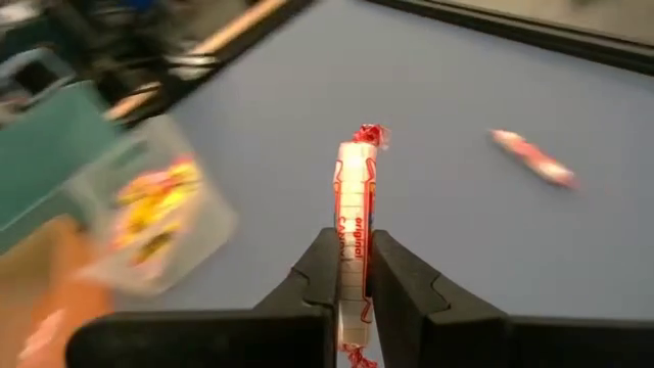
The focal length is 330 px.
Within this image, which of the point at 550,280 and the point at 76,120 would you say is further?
the point at 76,120

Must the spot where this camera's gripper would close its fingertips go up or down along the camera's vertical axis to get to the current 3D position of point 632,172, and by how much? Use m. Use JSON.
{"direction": "up", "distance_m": 0.029}

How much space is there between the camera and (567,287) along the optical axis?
22.4cm

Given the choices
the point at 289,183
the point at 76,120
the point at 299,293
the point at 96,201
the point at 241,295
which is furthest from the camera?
the point at 76,120

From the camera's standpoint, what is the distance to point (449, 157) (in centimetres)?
32.2

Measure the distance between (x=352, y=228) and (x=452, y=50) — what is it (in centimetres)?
39.1

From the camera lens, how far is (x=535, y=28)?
0.363m

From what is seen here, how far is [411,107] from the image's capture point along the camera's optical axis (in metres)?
0.381

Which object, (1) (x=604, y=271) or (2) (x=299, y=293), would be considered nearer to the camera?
(2) (x=299, y=293)

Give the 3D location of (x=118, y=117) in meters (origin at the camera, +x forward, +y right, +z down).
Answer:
(0.576, -0.370, -0.120)

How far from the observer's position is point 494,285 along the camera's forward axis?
24.2 cm

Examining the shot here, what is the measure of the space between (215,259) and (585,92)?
0.403m

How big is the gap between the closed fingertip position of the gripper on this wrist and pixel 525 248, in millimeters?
198

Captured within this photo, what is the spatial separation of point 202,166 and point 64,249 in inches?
7.18

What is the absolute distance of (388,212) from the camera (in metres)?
0.312

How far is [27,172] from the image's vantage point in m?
0.532

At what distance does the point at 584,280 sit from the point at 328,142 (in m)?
0.273

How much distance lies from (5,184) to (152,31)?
341 mm

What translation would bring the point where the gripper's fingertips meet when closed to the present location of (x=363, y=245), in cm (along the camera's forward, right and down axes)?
(-1.0, 0.0, 0.0)

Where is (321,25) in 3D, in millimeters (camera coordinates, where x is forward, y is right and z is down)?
(581, -14, -283)

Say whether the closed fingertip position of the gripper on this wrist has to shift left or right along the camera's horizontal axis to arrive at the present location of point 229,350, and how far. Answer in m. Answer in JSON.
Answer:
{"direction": "left", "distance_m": 0.021}

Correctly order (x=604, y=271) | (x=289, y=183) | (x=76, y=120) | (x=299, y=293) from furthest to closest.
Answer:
(x=76, y=120)
(x=289, y=183)
(x=604, y=271)
(x=299, y=293)

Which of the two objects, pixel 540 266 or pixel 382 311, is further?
pixel 540 266

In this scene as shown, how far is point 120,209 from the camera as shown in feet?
1.426

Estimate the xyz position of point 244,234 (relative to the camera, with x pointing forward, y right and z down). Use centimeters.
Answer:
(36.1, -9.2, 5.4)

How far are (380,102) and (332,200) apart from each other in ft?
0.479

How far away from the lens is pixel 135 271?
31.8 cm
